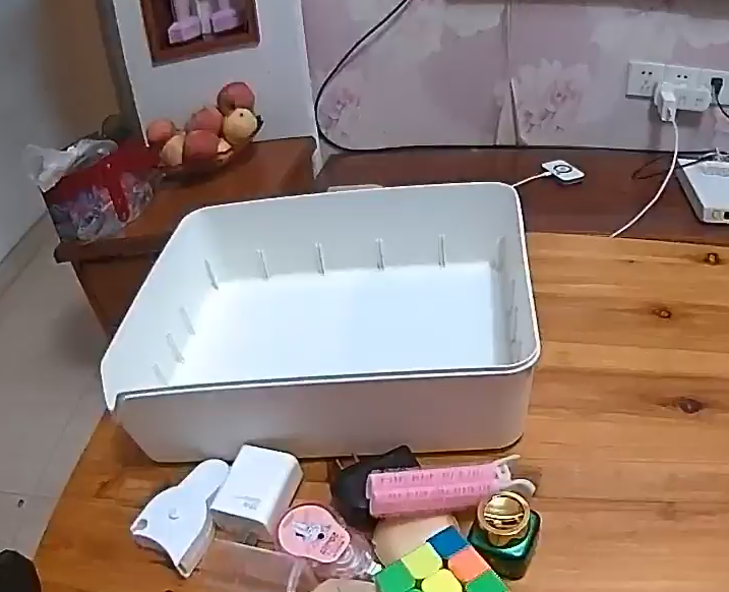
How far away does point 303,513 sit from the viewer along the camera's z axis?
386 millimetres

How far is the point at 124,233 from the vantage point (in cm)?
119.5

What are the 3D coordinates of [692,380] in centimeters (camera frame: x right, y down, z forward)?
(25.5, 6.2, 44.0)

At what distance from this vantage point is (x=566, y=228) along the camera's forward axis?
45.61 inches

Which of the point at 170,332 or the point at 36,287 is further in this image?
the point at 36,287

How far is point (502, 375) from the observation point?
1.190 feet

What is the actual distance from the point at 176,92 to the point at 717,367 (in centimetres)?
134.5

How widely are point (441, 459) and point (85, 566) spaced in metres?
0.278

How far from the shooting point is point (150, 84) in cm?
141.3

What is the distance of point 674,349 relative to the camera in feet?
1.546

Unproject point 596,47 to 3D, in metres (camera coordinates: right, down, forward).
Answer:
(0.478, -0.582, 1.277)

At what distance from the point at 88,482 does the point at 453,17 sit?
120.9cm

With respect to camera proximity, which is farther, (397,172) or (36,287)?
(36,287)

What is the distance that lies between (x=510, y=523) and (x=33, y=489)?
143.0 cm

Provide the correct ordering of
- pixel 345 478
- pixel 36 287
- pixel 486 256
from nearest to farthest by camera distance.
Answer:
pixel 345 478 < pixel 486 256 < pixel 36 287

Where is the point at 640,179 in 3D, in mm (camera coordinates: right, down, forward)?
(592, -277, 1288)

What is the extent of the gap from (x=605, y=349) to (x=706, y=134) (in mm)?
1124

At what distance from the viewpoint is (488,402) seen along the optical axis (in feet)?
1.249

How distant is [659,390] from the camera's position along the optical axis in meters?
0.438

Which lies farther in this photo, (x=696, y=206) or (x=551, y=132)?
(x=551, y=132)

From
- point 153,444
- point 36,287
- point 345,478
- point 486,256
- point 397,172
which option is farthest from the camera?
point 36,287

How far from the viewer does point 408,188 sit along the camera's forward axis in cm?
56.2

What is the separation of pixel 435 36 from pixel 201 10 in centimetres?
55.6
